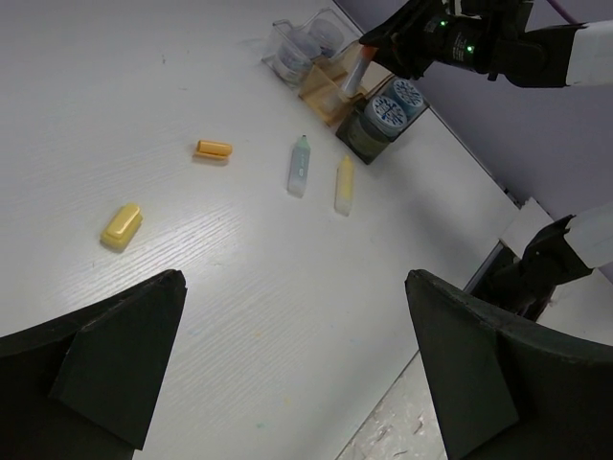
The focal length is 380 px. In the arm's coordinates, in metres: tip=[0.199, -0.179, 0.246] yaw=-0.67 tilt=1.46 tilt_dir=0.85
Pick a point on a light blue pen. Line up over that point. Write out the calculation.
Light blue pen: at (299, 168)
Going straight down, the gripper lands at: (191, 382)
Error right in the image ≈ 0.096 m
Error up in the image ≈ 0.281 m
Image right, in the arm's axes = (cos(yaw), sin(yaw)) = (cos(-0.67), sin(-0.67)) = (0.784, -0.621)
Image up, in the arm's axes = (-sin(yaw), cos(yaw)) = (0.621, 0.784)
Move = error right × image right + error up × image up = 0.096 × (0.784, -0.621) + 0.281 × (0.621, 0.784) = (0.250, 0.161) m
Target = tip + move = (0.199, -0.179) + (0.250, 0.161) = (0.449, -0.018) m
Length of the move = √(0.250² + 0.161²) = 0.297 m
Lined up before moving (within 0.02 m)? 0.297 ≥ 0.02, so no
